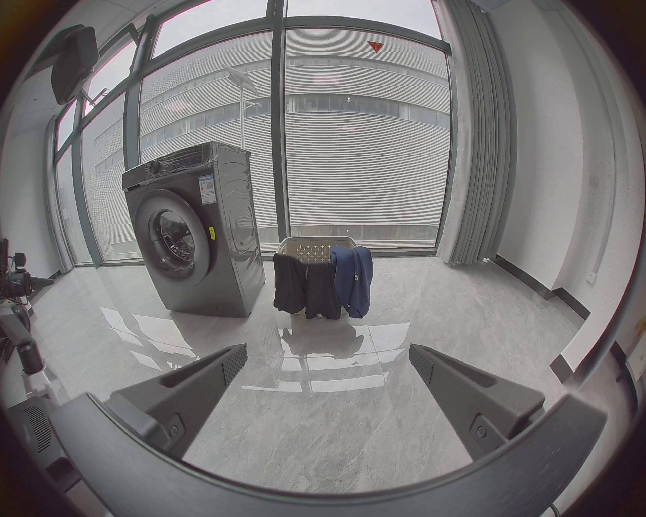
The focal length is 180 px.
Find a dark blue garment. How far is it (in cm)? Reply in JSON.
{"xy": [353, 264], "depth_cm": 71.3}
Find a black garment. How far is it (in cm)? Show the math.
Position in the image: (321, 299)
Edge pixels: (306, 290), (335, 290)
Span in the image = 335 − 306 = 29 px
True span ≈ 13.0 cm
Distance from the camera = focal length × true span / span in the image = 180 × 13.0 / 29 = 80.7 cm
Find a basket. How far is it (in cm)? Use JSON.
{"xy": [303, 248], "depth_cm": 97.8}
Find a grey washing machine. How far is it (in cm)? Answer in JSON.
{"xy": [189, 200], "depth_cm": 57.4}
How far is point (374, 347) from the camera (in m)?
0.700
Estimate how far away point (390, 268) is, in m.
1.333
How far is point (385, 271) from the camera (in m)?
1.304
